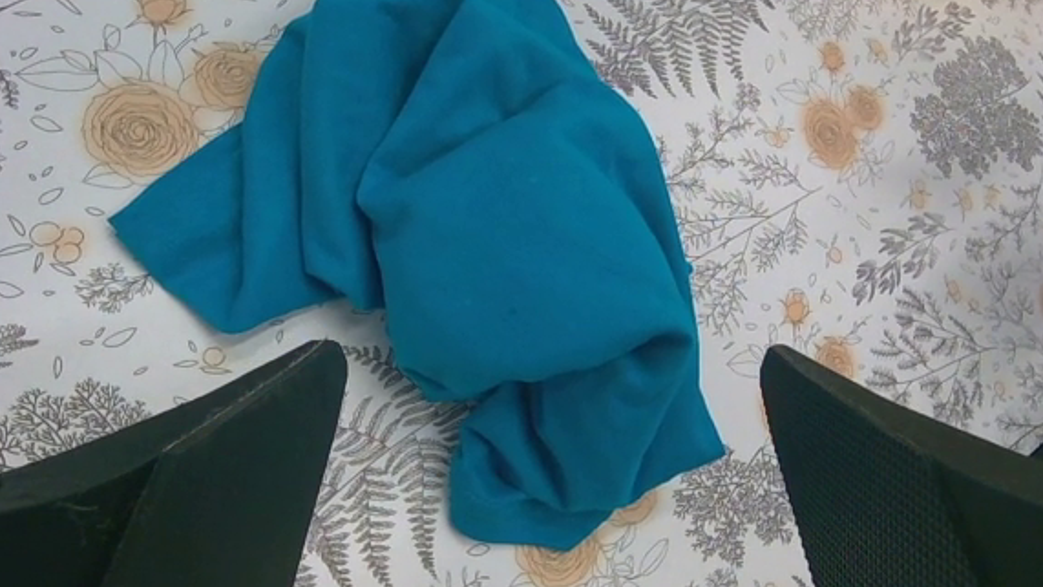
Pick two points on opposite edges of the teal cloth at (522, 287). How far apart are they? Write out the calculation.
True size ≈ 24.0 cm
Endpoints: (271, 57), (710, 459)
Size in the image = sqrt((710 - 271)^2 + (459 - 57)^2) = 595 px
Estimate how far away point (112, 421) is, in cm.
25.0
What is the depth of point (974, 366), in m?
0.443
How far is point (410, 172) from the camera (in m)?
0.273
